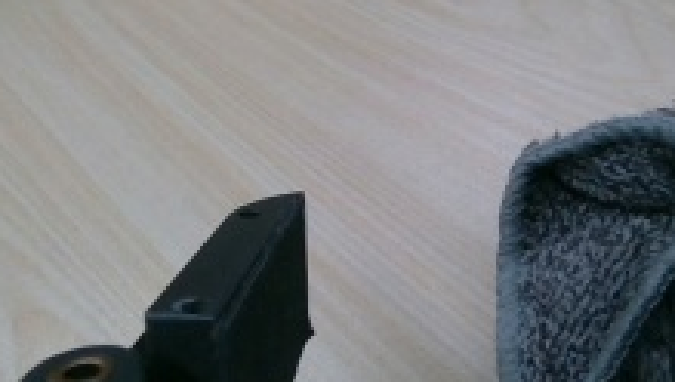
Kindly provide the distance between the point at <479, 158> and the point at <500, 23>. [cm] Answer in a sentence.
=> The point at <479, 158> and the point at <500, 23> sit about 5.6 cm from each other.
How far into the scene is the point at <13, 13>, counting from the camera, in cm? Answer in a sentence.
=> In this image, the depth of the point at <13, 13> is roughly 29.6 cm.
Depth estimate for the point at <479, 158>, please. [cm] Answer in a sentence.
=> Seen from the camera, the point at <479, 158> lies at a depth of 17.8 cm.
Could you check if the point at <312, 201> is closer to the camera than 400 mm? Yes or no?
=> yes
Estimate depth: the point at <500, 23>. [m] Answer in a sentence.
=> The camera is separated from the point at <500, 23> by 0.208 m.
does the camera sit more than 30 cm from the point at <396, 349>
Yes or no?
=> no
